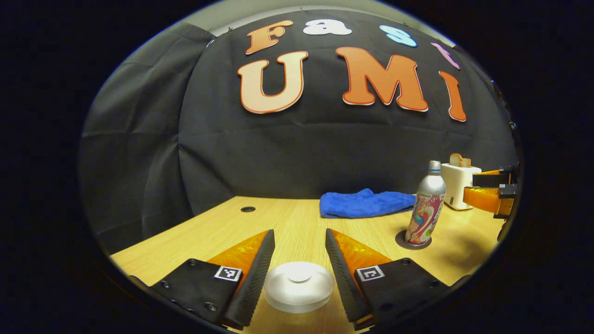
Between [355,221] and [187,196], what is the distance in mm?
758

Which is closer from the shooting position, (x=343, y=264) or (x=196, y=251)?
(x=343, y=264)

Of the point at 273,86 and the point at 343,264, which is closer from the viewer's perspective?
the point at 343,264

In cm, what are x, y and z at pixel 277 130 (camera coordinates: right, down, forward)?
(-8.0, -17.9, 56.5)

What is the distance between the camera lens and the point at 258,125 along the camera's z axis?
0.571 meters

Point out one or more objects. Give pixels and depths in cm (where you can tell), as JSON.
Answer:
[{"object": "table", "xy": [297, 222], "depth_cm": 41.4}, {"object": "white lid", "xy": [300, 286]}, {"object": "dark round coaster", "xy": [403, 241], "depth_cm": 23.3}, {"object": "white toaster", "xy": [457, 179]}, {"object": "blue cloth", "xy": [366, 204], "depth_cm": 43.6}, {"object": "bottle", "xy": [425, 204]}]

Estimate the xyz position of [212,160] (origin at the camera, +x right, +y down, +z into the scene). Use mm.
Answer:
(-397, -54, 612)

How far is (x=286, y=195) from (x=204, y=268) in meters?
0.585

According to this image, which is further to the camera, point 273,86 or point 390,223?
point 273,86

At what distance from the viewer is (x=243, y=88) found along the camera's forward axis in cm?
53.9

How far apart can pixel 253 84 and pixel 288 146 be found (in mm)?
359

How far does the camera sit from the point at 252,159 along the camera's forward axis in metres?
0.616

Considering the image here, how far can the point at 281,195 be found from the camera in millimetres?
641

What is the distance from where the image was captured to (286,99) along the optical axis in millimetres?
524

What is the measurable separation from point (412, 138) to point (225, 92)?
84.6 centimetres

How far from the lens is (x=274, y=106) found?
0.542 metres

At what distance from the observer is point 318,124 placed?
0.527 metres

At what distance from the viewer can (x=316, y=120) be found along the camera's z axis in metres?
0.525
